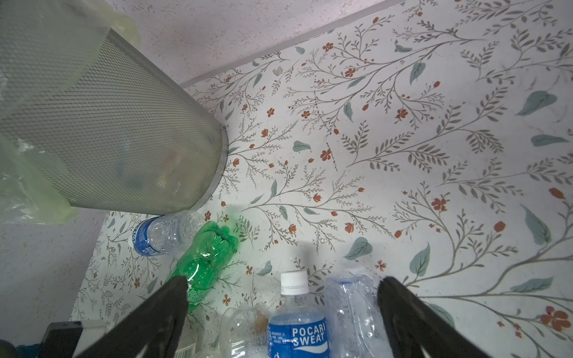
Question: Measure how far the green bottle is from the gripper's fingertips.
[a] 25 inches
[b] 9 inches
[c] 41 inches
[d] 15 inches
Answer: [b] 9 inches

Question: Which ways, and how much each, should the gripper shift so its fingertips land on the blue label at 293,341?
[a] right: 0 inches / down: 5 inches / forward: 2 inches
[b] right: 0 inches / up: 5 inches / forward: 2 inches
Answer: [a] right: 0 inches / down: 5 inches / forward: 2 inches

